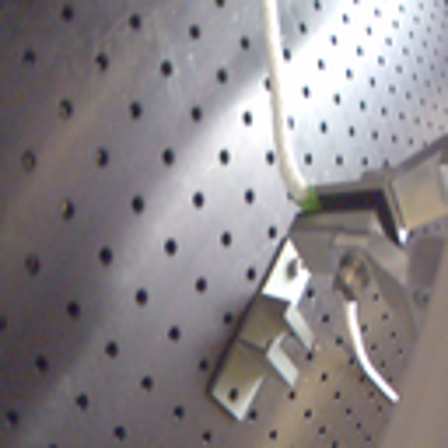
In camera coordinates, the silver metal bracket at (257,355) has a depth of 8.0 inches.
